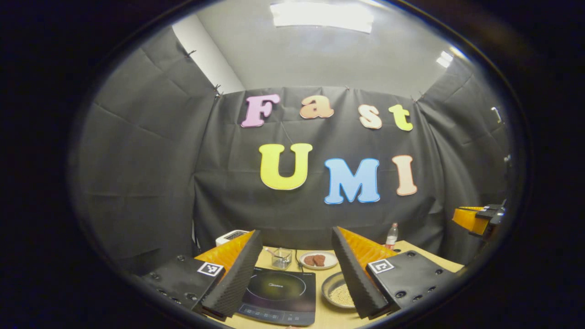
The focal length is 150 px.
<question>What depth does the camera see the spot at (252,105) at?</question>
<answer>It's roughly 42.7 in from the lens.</answer>
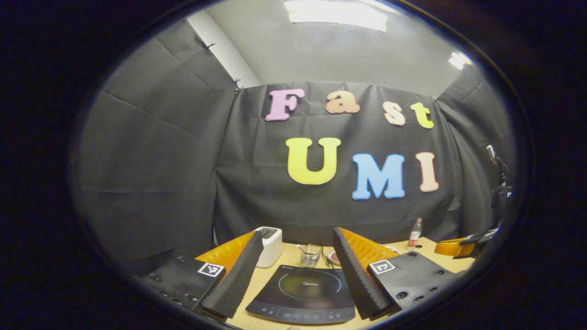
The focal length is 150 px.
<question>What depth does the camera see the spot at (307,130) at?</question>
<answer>It's roughly 38.1 in from the lens.</answer>
